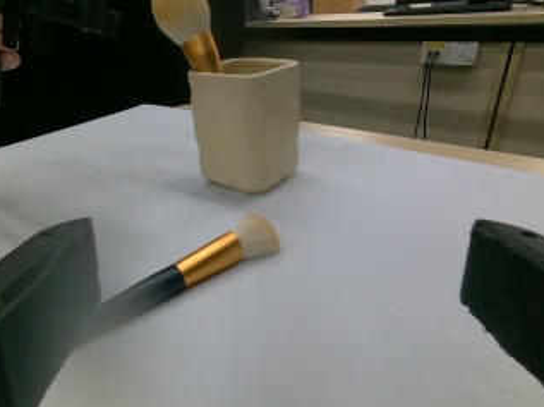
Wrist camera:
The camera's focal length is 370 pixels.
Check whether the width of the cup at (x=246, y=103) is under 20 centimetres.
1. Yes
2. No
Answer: 1.
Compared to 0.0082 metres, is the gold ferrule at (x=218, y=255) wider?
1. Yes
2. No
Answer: 1.
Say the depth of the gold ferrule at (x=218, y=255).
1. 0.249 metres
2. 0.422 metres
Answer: 1.
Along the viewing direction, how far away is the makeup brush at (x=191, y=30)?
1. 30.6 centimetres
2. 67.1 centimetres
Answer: 1.
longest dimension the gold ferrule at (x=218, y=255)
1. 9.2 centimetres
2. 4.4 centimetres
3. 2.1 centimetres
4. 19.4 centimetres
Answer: 2.
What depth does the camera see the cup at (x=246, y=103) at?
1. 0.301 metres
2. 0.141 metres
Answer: 1.
